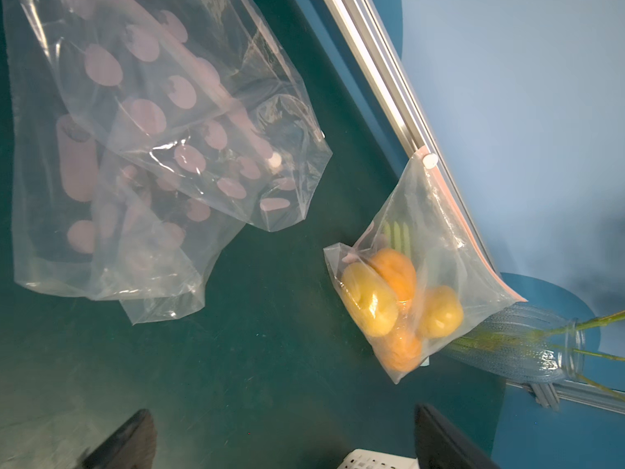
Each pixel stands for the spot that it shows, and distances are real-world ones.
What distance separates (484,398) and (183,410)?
678mm

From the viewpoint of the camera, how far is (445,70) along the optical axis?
1.182 ft

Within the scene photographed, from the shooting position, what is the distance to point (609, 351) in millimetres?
584

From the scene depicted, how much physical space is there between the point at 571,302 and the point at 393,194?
42.2 cm

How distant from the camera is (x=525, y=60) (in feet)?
1.064

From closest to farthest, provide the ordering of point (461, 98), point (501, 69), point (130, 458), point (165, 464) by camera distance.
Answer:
point (130, 458) → point (165, 464) → point (501, 69) → point (461, 98)

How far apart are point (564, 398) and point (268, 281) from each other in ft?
2.651

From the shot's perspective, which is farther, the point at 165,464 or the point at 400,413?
the point at 400,413

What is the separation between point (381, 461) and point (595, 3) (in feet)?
1.527

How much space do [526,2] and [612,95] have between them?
126 mm

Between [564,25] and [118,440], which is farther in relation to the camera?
[564,25]

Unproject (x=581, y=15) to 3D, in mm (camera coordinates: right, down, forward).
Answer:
(237, -182, 285)

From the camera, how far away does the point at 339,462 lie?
13.80 inches

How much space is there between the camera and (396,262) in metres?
0.362

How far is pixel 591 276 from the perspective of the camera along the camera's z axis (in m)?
0.479

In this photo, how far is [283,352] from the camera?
307mm

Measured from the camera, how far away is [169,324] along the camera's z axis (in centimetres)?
23.1

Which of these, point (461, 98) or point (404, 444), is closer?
point (461, 98)

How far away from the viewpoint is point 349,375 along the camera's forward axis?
373 millimetres

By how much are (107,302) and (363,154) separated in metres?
0.357

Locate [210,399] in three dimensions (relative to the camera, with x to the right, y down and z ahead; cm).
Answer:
(-9.9, 15.0, 25.0)

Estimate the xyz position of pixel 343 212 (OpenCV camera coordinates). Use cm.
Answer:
(4.0, -2.6, 38.5)

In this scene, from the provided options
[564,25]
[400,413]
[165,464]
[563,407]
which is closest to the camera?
[165,464]
